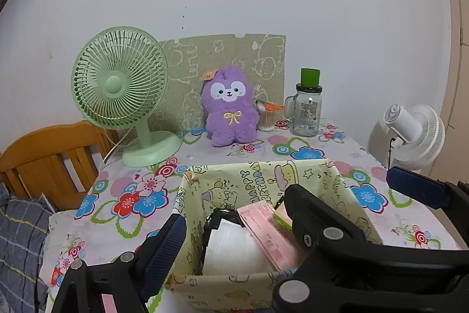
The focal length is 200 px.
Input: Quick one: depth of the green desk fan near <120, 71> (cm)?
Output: 27 cm.
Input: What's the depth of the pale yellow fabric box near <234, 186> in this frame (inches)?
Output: The pale yellow fabric box near <234, 186> sits about 10 in away.
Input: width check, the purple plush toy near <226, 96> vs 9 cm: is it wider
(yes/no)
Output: Yes
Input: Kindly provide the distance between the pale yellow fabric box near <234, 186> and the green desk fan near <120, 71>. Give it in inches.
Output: They're about 11 in apart.
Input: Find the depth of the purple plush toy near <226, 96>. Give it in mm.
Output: Roughly 477 mm from the viewpoint.
